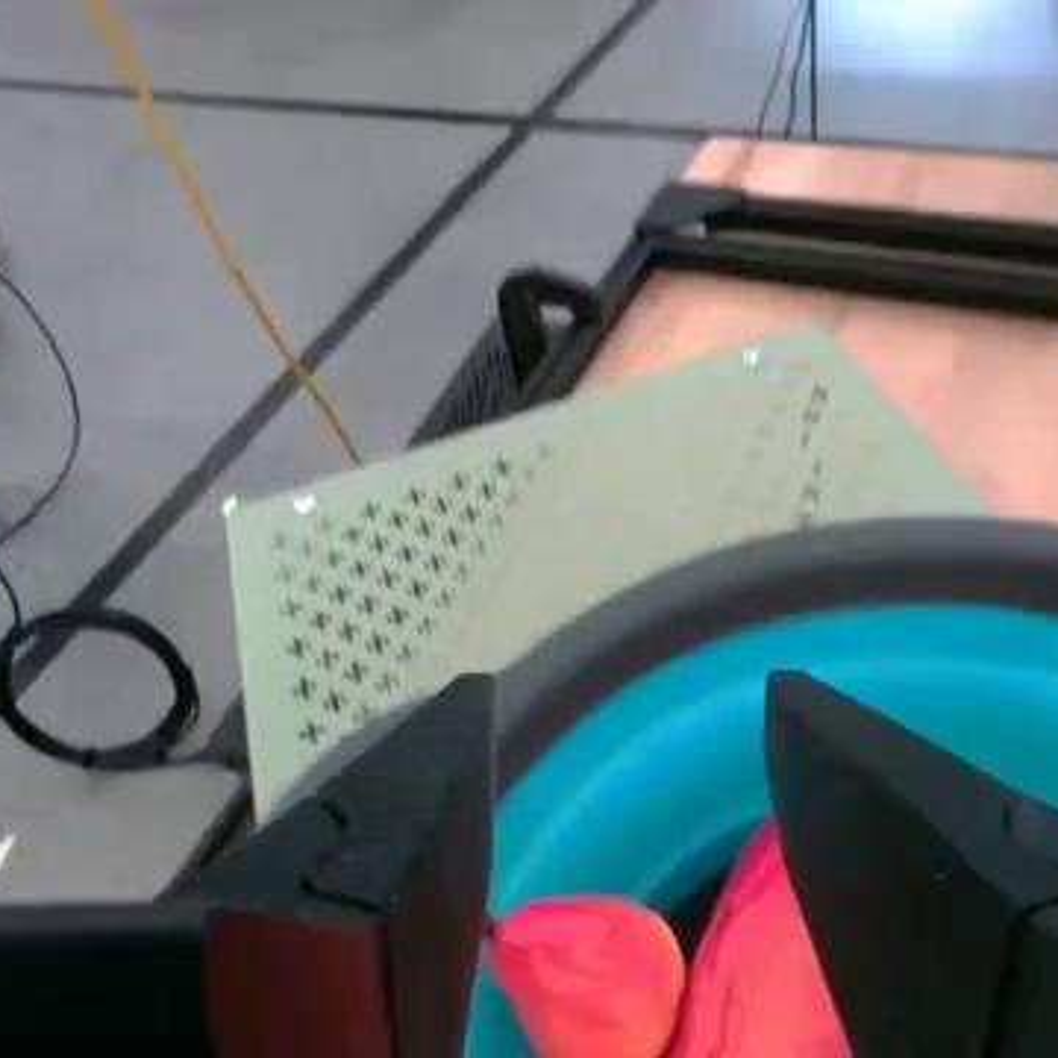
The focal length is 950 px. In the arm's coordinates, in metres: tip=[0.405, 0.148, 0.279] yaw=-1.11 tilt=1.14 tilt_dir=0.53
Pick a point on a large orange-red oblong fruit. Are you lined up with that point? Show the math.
Large orange-red oblong fruit: at (583, 950)
Where the gripper would land if it went straight down: (662, 946)
Offset right in the picture ~ -0.012 m
Offset up in the picture ~ -0.002 m
Picture right, in the arm's axes = (cos(yaw), sin(yaw)) = (cos(-1.11), sin(-1.11)) = (0.445, -0.896)
Picture up, in the arm's axes = (-sin(yaw), cos(yaw)) = (0.896, 0.445)
Move = offset right * picture right + offset up * picture up = -0.012 * (0.445, -0.896) + (-0.002) * (0.896, 0.445) = (-0.007, 0.010) m
New position = tip + move = (0.405, 0.148) + (-0.007, 0.010) = (0.398, 0.158) m
Length of the move = sqrt((-0.007)**2 + 0.010**2) = 0.012 m
Lined up (within 0.02 m)? 0.012 < 0.02, so yes
